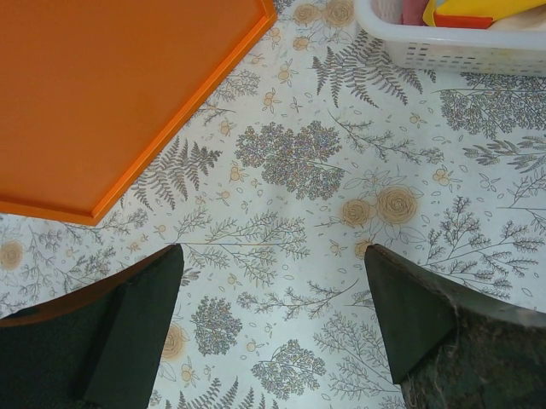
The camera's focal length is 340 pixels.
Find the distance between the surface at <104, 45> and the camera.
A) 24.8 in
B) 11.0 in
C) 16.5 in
B) 11.0 in
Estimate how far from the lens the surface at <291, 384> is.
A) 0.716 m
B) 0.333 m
B) 0.333 m
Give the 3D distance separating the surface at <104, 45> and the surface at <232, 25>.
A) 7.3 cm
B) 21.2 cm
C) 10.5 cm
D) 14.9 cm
D) 14.9 cm
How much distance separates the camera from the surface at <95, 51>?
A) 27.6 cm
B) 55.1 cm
A) 27.6 cm
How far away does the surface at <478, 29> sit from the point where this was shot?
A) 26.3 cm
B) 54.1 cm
A) 26.3 cm
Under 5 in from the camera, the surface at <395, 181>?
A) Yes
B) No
B) No
